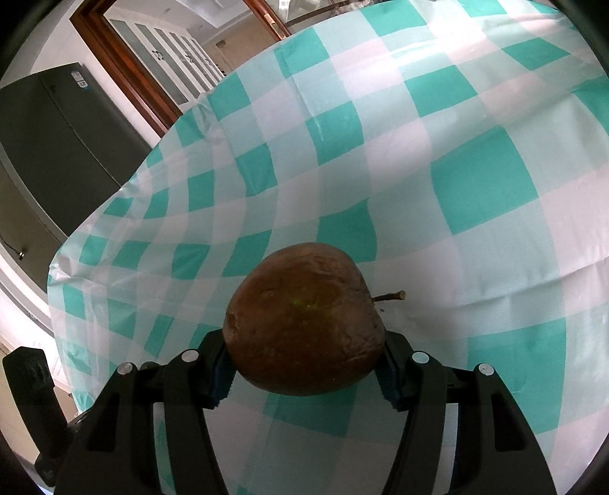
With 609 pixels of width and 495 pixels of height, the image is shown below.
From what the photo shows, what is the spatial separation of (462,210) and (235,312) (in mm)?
120

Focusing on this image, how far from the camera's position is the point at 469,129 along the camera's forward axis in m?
0.108

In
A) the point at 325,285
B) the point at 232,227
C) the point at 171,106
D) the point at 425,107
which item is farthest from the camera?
the point at 171,106

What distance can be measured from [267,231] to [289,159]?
85 mm

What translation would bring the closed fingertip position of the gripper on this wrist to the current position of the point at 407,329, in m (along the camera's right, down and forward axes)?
(0.053, 0.005, -0.017)

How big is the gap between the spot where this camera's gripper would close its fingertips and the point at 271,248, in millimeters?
109

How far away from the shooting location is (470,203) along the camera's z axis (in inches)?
3.84

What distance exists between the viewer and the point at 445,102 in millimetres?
133

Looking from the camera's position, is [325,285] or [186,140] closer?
[325,285]

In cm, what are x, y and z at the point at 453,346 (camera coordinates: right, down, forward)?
(7.3, 4.7, 9.2)

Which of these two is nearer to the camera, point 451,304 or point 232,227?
point 451,304

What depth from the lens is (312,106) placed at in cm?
21.1

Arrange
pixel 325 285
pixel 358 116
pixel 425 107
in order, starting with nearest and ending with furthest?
pixel 325 285 → pixel 425 107 → pixel 358 116

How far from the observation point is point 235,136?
26.4cm

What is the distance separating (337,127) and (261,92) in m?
0.105

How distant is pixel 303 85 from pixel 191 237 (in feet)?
0.830

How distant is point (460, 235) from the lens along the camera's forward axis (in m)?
0.105

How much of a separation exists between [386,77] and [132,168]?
1.251 meters

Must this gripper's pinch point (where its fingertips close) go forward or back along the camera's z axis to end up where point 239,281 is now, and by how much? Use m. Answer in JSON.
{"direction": "forward", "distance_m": 0.087}

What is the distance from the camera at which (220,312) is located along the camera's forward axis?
0.661 feet

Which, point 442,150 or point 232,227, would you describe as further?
point 232,227

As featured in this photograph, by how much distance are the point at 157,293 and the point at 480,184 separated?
37.5 cm

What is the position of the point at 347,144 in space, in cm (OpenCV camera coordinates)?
(3.9, -10.3, 20.5)

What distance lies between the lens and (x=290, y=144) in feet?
0.789

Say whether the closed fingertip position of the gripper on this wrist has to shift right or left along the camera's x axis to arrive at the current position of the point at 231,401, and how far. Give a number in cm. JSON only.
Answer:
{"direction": "left", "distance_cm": 5.3}

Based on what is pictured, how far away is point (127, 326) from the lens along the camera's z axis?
10.78 inches

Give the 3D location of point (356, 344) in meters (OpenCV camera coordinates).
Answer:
(0.018, 0.032, 0.076)
